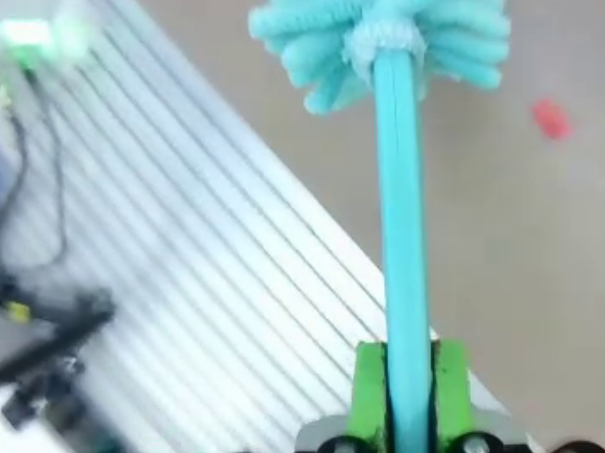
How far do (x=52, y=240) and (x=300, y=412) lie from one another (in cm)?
41.5

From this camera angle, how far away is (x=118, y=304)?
823 millimetres

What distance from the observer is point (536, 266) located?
499mm

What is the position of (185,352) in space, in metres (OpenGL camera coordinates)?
(-0.154, -0.163, -0.800)

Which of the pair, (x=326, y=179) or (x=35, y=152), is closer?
(x=326, y=179)

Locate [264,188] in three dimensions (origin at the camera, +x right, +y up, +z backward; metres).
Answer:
(-0.044, 0.043, -0.711)

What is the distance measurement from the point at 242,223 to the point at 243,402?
235 millimetres

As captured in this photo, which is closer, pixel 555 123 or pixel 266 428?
pixel 555 123

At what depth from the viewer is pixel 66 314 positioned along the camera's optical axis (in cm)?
86.0

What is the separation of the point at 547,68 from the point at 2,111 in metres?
0.701

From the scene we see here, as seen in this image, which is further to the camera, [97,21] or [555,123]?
[97,21]

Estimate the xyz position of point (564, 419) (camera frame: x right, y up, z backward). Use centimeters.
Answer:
(23.4, -17.8, -51.8)

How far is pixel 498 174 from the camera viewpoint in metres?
0.494

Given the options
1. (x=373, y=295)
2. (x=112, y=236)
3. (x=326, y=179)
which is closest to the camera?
(x=326, y=179)

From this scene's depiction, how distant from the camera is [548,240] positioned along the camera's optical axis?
490mm

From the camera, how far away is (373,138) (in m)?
0.524

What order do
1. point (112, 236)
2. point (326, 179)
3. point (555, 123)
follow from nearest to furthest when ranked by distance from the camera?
point (555, 123) < point (326, 179) < point (112, 236)

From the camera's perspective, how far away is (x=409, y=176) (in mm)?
142

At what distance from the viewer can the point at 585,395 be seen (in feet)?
1.659

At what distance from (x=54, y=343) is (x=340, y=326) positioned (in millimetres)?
395

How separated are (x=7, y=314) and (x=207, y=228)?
1.304ft

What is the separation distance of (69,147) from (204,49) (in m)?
0.324

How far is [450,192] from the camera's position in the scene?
512 millimetres
